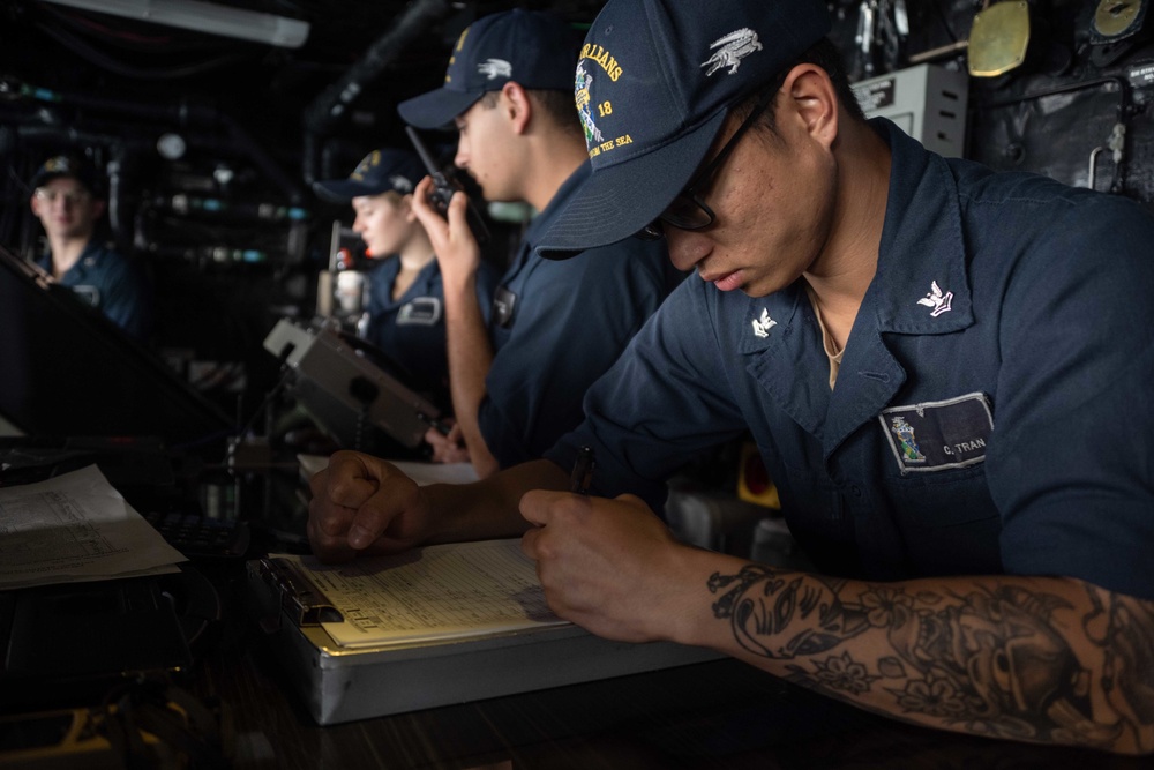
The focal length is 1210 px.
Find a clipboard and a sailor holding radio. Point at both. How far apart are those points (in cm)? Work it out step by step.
Clipboard: pixel (426, 655), depth ≈ 83.8 cm
Sailor holding radio: pixel (534, 290), depth ≈ 156.7 cm
Gap across the image ≈ 31.3 cm
Depth gap = 156.7 - 83.8 = 72.9 cm
Total distance = √(gap across the image² + depth gap²) = √(31.3² + 72.9²) = 79.3 cm
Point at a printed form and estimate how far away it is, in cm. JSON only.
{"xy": [429, 595], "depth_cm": 93.1}
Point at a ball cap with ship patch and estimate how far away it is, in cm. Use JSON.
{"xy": [499, 64], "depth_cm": 162.1}
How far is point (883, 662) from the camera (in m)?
0.84
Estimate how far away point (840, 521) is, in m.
1.12
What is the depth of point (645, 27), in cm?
95.8
